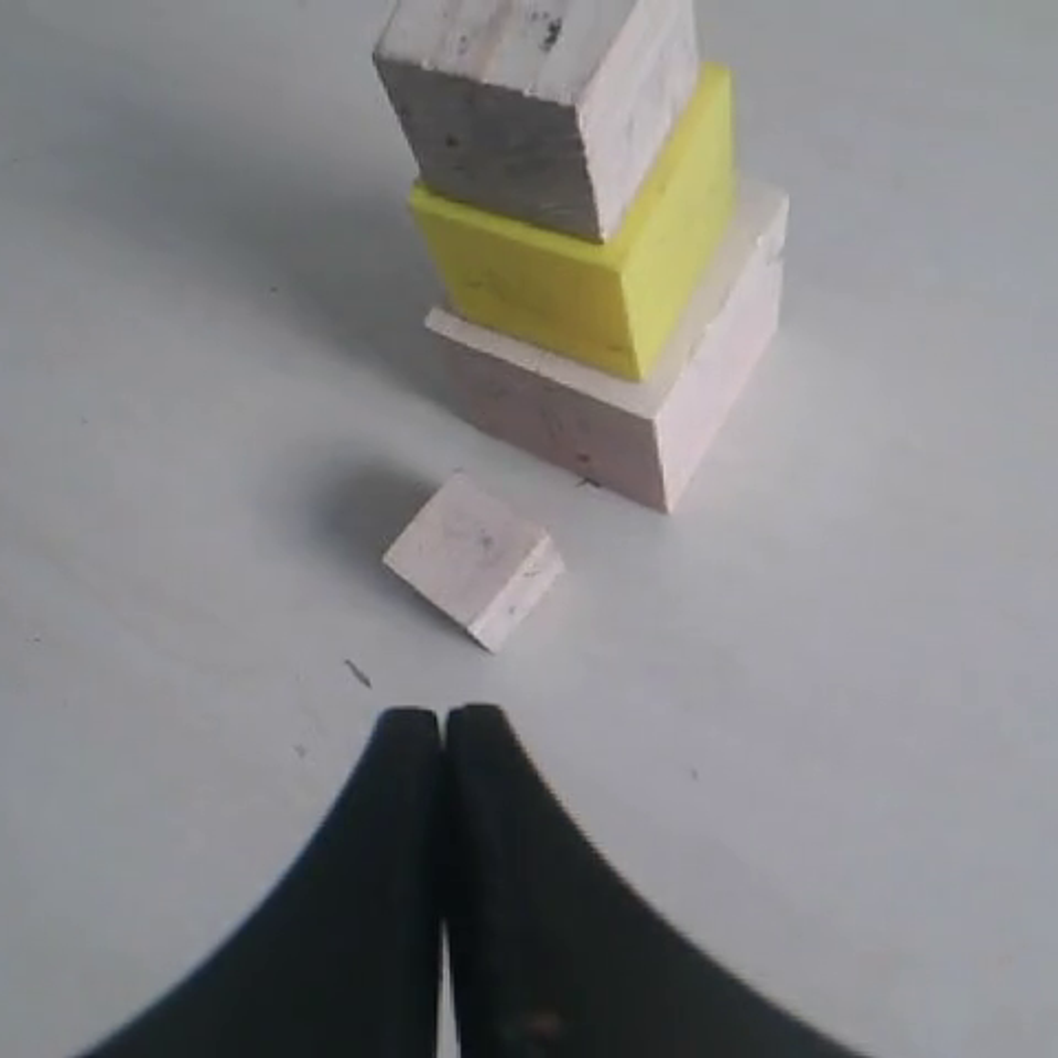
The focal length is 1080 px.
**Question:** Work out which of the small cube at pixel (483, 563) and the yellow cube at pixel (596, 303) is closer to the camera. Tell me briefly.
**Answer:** The yellow cube.

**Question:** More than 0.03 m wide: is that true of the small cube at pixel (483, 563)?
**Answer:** yep

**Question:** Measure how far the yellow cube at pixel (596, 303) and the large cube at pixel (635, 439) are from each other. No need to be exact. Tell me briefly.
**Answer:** 0.06 m

